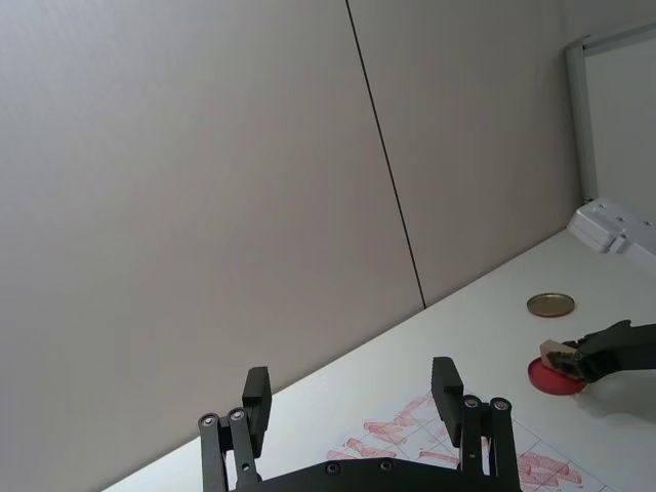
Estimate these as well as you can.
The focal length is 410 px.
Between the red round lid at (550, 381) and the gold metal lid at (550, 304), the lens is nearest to the red round lid.
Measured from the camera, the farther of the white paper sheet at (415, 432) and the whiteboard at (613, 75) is the whiteboard.
